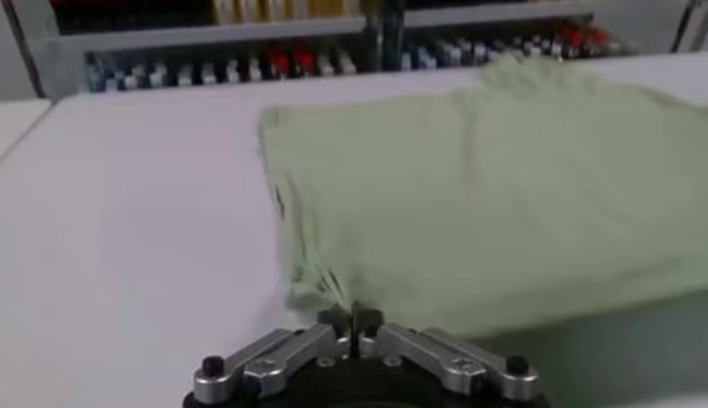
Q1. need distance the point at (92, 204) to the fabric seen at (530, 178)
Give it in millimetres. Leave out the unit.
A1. 431

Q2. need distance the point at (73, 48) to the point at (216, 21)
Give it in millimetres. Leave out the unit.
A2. 400

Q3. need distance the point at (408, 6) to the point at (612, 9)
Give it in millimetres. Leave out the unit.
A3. 670

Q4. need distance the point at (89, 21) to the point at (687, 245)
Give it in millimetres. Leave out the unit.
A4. 1399

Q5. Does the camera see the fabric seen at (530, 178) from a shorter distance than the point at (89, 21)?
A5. Yes.

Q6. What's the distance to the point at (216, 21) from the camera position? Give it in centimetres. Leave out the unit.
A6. 128

